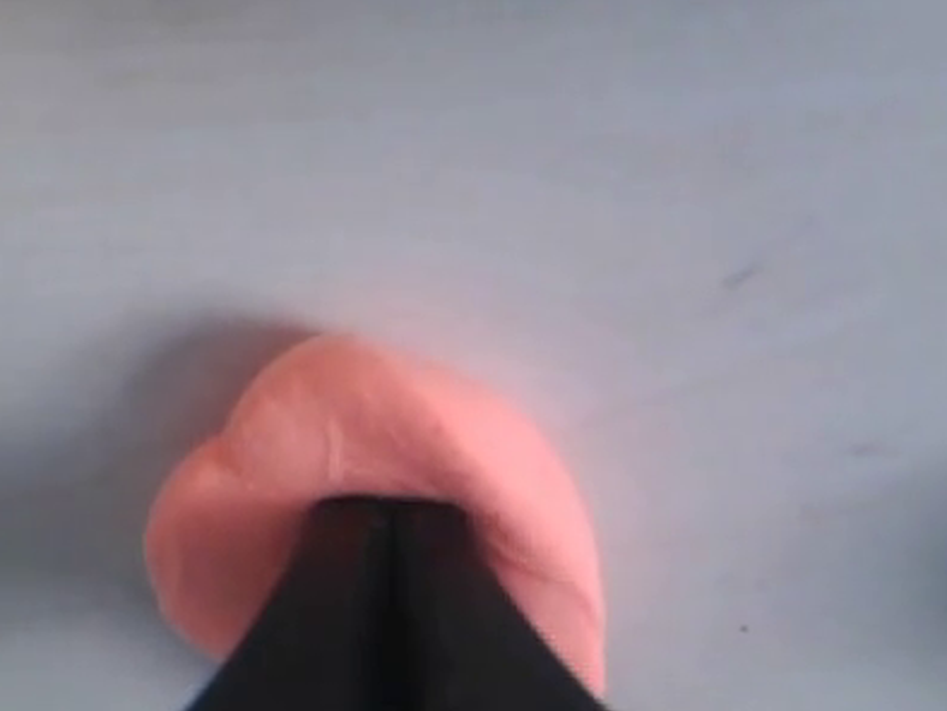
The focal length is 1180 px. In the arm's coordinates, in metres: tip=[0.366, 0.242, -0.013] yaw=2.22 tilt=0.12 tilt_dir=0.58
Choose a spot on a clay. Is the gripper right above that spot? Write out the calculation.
Clay: at (265, 505)
Going straight down, the gripper lands at: (392, 499)
Gap right in the picture ≈ -0.013 m
Gap up in the picture ≈ 0.008 m
Picture right, in the arm's axes = (cos(yaw), sin(yaw)) = (cos(2.22), sin(2.22)) = (-0.605, 0.797)
Picture up, in the arm's axes = (-sin(yaw), cos(yaw)) = (-0.797, -0.605)
Move = gap right * picture right + gap up * picture up = -0.013 * (-0.605, 0.797) + 0.008 * (-0.797, -0.605) = (0.001, -0.015) m
Target = tip + move = (0.366, 0.242) + (0.001, -0.015) = (0.367, 0.227) m
Length of the move = sqrt(0.001^2 + (-0.015)^2) = 0.015 m
Lined up (within 0.02 m)? 0.015 < 0.02, so yes
